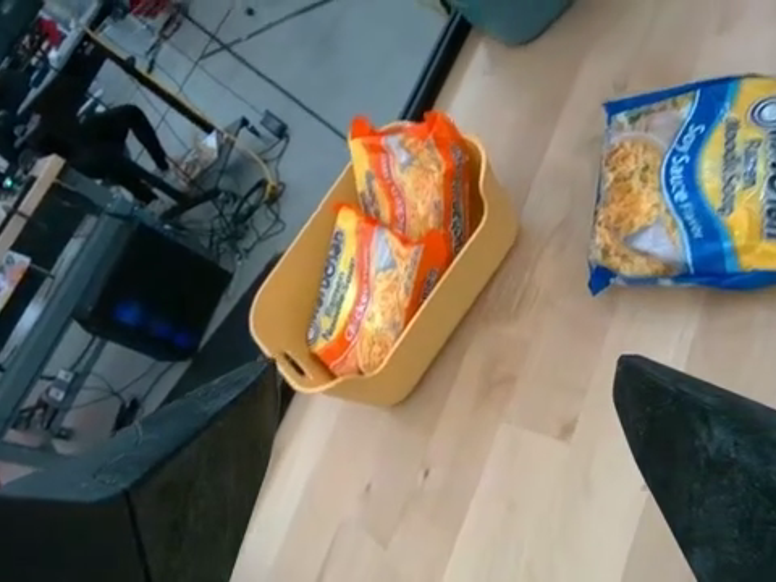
Q1. gripper pushed 13 centimetres where it points... still short of the blue-and-yellow noodle packet? Write 1 for yes and 0 for no.
A1. 1

Q2. Sideways move to line up with the blue-and-yellow noodle packet, please. Round it. Say it as you would aloud.
A2. Right: fifteen centimetres.

